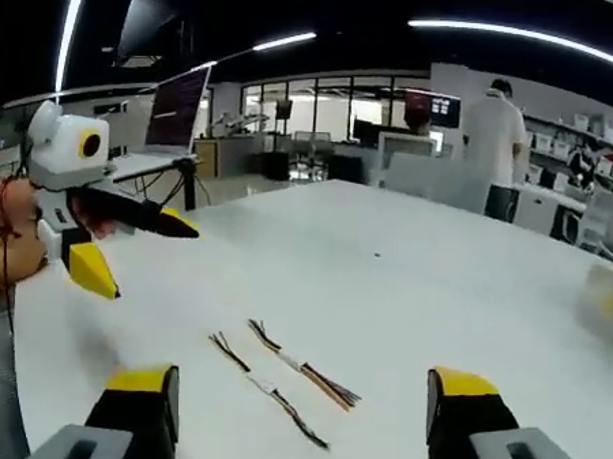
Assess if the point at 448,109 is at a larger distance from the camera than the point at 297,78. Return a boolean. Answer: False
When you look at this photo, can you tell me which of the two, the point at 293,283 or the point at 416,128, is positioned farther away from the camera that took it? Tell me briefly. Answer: The point at 416,128 is deeper.
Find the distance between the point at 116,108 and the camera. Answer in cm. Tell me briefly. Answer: The depth is 487 cm.
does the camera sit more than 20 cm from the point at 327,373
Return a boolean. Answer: True
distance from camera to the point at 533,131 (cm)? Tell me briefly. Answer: I'd say 359 cm.
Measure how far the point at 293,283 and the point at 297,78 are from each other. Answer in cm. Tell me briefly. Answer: 624 cm or so.
